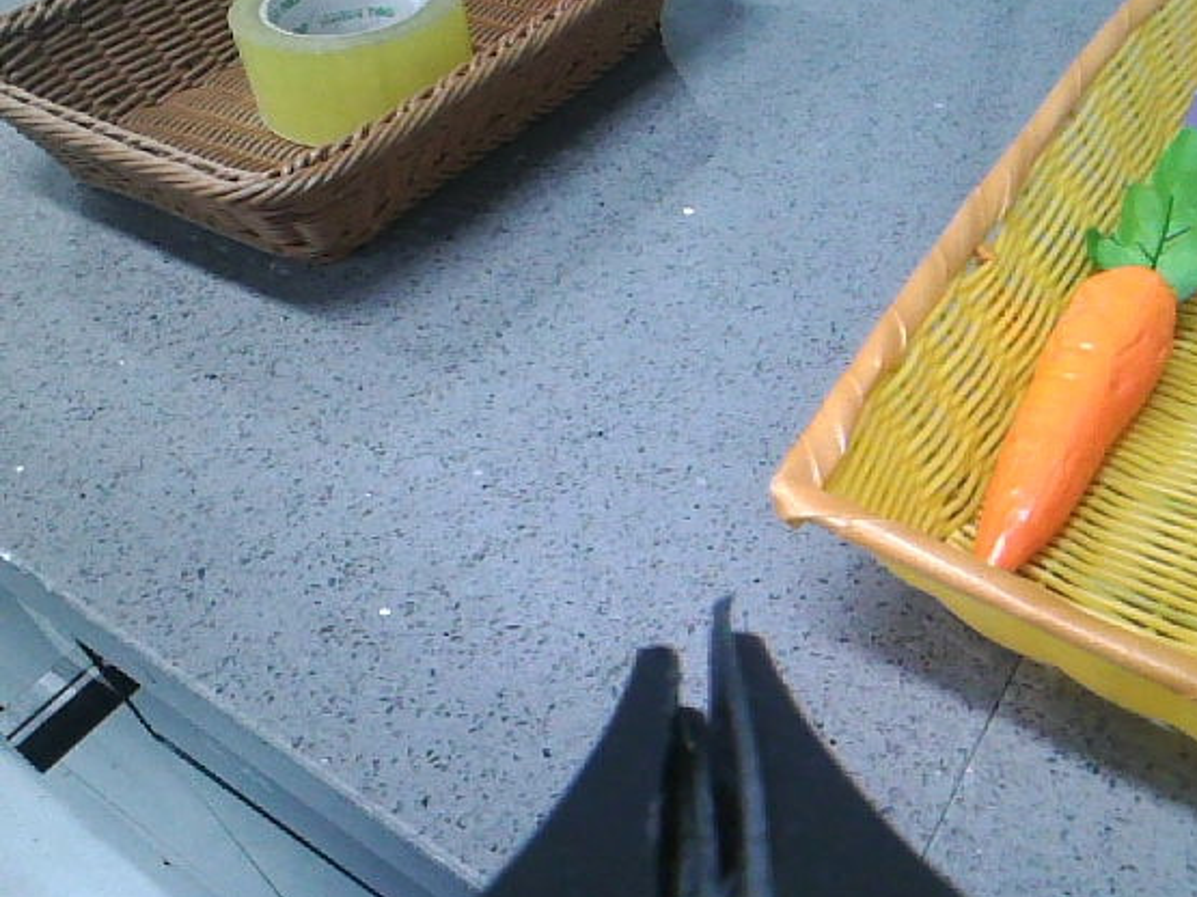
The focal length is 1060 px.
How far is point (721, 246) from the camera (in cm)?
47.2
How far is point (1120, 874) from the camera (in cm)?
27.2
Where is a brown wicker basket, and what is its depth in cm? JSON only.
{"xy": [121, 76], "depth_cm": 54.9}
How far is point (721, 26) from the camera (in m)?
0.625
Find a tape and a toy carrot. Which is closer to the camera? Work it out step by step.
Tape: at (341, 37), depth: about 48.3 cm
Toy carrot: at (1109, 346), depth: about 35.0 cm
Compare the depths: 35.0 < 48.3
Closer: toy carrot
